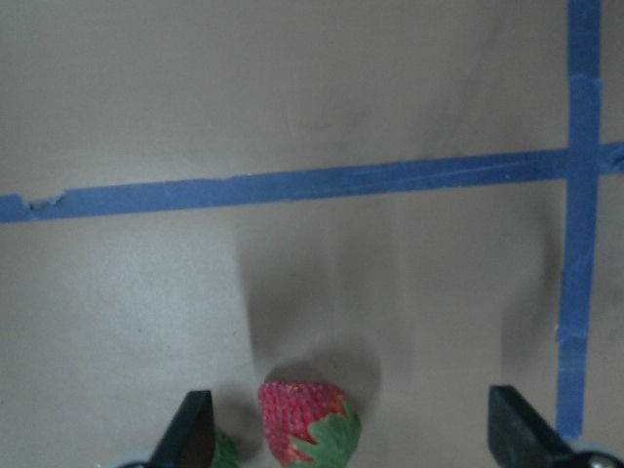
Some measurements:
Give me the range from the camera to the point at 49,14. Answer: About 14.4cm from the camera.
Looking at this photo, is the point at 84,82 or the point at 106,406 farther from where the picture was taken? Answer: Looks like the point at 106,406.
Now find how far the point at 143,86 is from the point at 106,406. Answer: Roughly 12.1cm in a straight line.
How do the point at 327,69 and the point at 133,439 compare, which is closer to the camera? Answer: Looks like the point at 327,69.
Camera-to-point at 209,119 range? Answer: 15.0cm from the camera.
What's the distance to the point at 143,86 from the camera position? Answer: Its depth is about 14.8cm.
